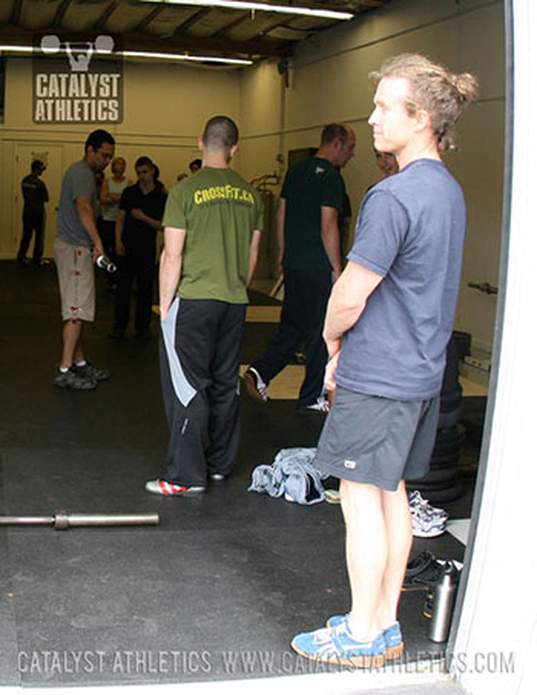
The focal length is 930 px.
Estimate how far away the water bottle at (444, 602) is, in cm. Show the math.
Endpoints: (451, 560), (435, 643)
True span ≈ 24.9 cm
Span in the image = √((451 - 435)² + (643 - 560)²) = 85 px
Depth = focal length × true span / span in the image = 930 × 24.9 / 85 = 272.4 cm
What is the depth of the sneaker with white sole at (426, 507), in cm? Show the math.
Endpoints: (409, 493), (446, 521)
True span ≈ 19.1 cm
Span in the image = √((446 - 409)² + (521 - 493)²) = 46 px
Depth = focal length × true span / span in the image = 930 × 19.1 / 46 = 386.2 cm
